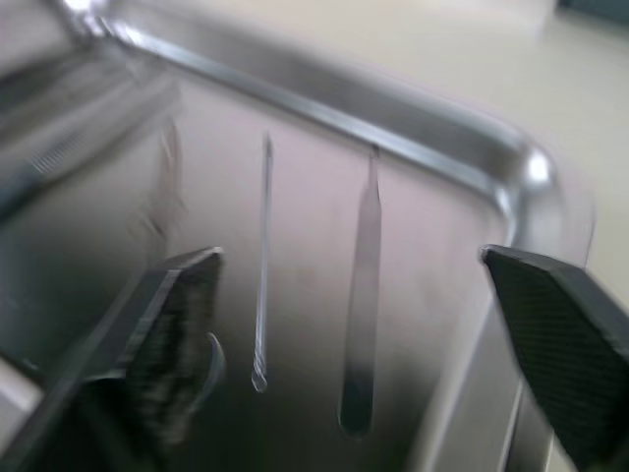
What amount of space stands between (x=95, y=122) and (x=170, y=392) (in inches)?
6.64

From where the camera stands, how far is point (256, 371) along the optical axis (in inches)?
4.55

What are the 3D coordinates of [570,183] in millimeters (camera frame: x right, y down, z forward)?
(99, -19, 147)

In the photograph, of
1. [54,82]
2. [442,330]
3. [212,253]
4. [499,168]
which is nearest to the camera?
[212,253]

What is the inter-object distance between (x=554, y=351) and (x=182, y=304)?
71 millimetres

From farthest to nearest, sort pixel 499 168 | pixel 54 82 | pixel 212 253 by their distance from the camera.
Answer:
pixel 54 82 > pixel 499 168 > pixel 212 253

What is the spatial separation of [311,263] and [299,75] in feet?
0.36

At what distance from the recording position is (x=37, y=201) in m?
0.16

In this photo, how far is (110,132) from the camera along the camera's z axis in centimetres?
18.5

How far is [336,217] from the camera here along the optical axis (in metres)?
0.16

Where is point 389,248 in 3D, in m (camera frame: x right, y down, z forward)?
(0.029, 0.006, 0.148)

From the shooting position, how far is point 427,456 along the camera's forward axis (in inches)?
4.20

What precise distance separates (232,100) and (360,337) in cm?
13.9

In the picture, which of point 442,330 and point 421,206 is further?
point 421,206

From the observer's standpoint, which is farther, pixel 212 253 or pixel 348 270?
pixel 348 270

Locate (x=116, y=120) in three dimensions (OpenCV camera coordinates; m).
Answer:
(-0.098, -0.056, 0.191)

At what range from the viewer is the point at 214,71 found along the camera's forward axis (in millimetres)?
212

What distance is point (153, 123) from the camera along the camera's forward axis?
0.19 meters

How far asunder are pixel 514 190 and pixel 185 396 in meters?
0.14

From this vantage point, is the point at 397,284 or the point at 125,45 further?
the point at 125,45

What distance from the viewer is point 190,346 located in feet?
0.25

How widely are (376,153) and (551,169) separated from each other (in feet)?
0.23

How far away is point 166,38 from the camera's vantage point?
0.22 metres
